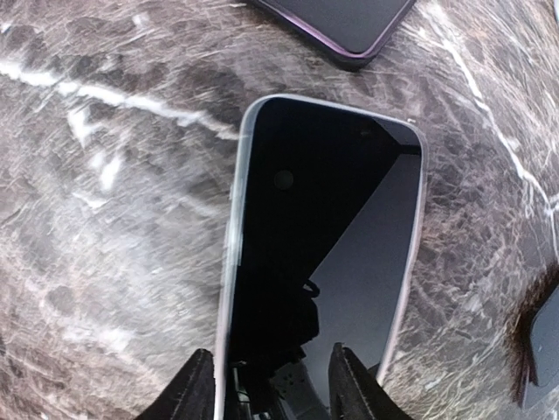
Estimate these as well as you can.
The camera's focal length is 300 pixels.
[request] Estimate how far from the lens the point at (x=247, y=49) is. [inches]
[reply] 4.6 in from the camera.
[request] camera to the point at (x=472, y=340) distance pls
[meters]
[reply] About 0.136 m from the camera.
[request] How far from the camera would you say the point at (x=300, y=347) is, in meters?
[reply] I'd estimate 0.119 m.
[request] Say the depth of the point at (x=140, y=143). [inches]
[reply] It's 4.5 in away.
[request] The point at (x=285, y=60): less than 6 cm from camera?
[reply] no
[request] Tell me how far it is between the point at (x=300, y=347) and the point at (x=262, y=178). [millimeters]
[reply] Roughly 73 mm.
